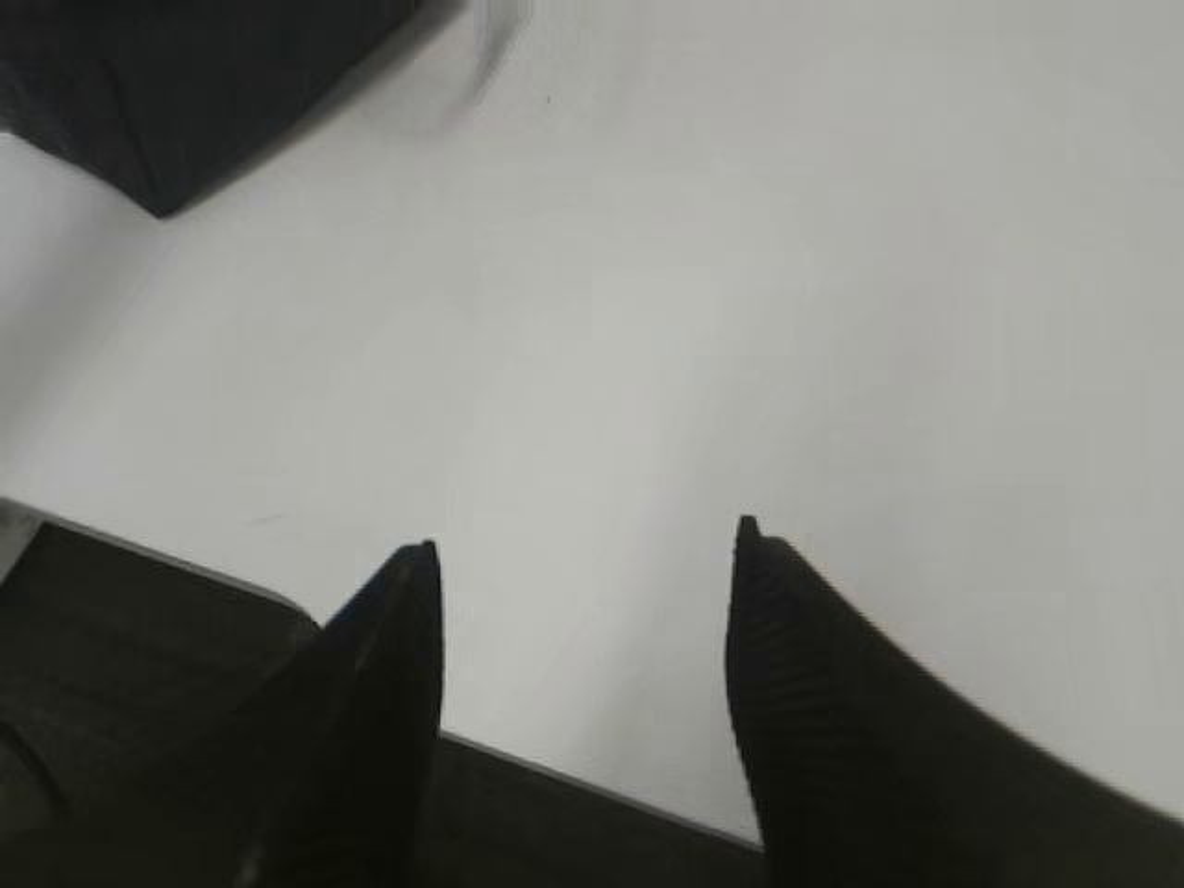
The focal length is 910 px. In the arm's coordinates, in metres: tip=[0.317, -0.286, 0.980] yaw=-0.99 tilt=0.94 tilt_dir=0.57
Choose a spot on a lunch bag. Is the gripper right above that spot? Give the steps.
Lunch bag: pixel (176, 84)
Spot straight below the gripper: (565, 795)
Error right in the image ~ -0.161 m
Error up in the image ~ 0.268 m
Image right, in the arm's axes = (cos(yaw), sin(yaw)) = (cos(-0.99), sin(-0.99)) = (0.549, -0.836)
Image up, in the arm's axes = (-sin(yaw), cos(yaw)) = (0.836, 0.549)
Move = error right * image right + error up * image up = -0.161 * (0.549, -0.836) + 0.268 * (0.836, 0.549) = (0.136, 0.282) m
New position = tip + move = (0.317, -0.286) + (0.136, 0.282) = (0.453, -0.004) m
Length of the move = sqrt(0.136**2 + 0.282**2) = 0.313 m
Lined up (within 0.02 m)? 0.313 >= 0.02, so no
